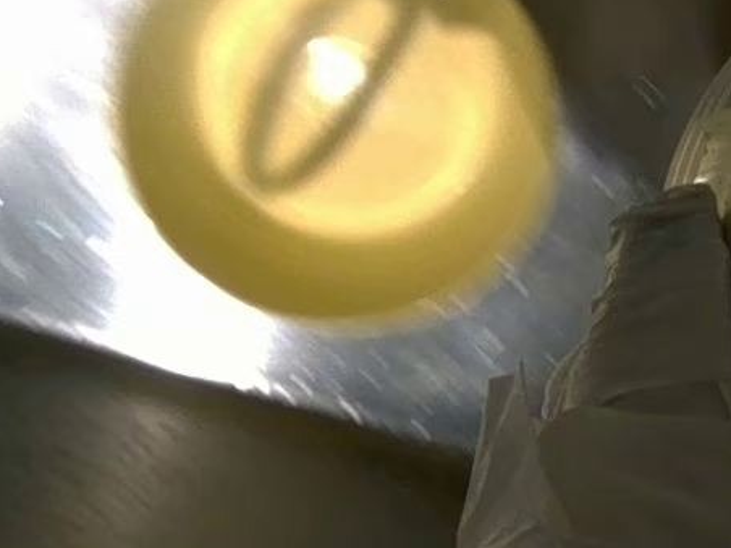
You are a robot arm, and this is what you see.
[request] I'd like to know the distance between the surface at (248, 104) and the surface at (261, 233). (Unit: cm) Answer in JSON.
[reply] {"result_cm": 3.7}
[request] Tell me the distance from the viewpoint to the surface at (466, 235). (Unit: cm) Answer in JSON.
[reply] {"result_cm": 31.3}
[request] Give the 3D distance separating the surface at (466, 235) and the surface at (245, 238). (Unit: cm) Answer in JSON.
[reply] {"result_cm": 6.3}
[request] what is distance between the surface at (23, 349) and the surface at (487, 173)
(Unit: cm) Answer in JSON.
[reply] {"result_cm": 14.9}
[request] Is the surface at (261, 233) less than 10 centimeters away from where the picture was taken? Answer in JSON.
[reply] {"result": false}
[request] Let me know the depth of the surface at (487, 173). (Unit: cm) Answer in JSON.
[reply] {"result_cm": 31.1}
[request] Can you tell how far the surface at (245, 238) is from the camera (cm)? Answer in JSON.
[reply] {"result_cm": 31.7}
